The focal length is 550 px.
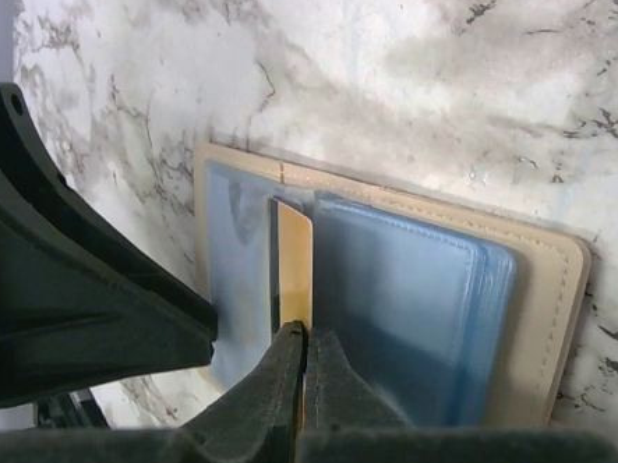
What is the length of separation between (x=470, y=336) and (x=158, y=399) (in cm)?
21.7

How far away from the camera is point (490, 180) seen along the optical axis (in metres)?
0.127

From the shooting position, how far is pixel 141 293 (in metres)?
0.190

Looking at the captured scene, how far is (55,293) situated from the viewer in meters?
0.183

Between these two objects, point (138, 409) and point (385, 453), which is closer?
point (385, 453)

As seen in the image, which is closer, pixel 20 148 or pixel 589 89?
pixel 589 89

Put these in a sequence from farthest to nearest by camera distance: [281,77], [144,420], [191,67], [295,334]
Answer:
[144,420] > [191,67] > [281,77] > [295,334]

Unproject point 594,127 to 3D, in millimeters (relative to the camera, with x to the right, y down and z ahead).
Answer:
(57, -21, 108)

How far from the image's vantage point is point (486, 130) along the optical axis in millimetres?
128

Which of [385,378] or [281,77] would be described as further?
[281,77]

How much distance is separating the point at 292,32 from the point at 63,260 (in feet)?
0.342

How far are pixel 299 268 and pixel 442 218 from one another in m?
0.045

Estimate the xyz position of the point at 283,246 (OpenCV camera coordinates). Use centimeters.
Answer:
(-0.8, 0.5, 16.9)

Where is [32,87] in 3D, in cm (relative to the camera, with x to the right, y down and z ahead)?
(-22.2, -11.6, 45.5)

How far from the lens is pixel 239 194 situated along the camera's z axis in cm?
20.0

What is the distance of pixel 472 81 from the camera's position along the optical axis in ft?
0.427

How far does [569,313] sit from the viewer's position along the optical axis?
4.32 inches

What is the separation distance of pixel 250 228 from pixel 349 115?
55 mm

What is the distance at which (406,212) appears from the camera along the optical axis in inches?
5.67

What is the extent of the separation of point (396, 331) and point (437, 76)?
6.6cm

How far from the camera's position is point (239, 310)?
20.4 centimetres

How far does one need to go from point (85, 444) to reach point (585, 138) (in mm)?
108

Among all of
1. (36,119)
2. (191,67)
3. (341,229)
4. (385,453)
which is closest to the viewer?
(385,453)
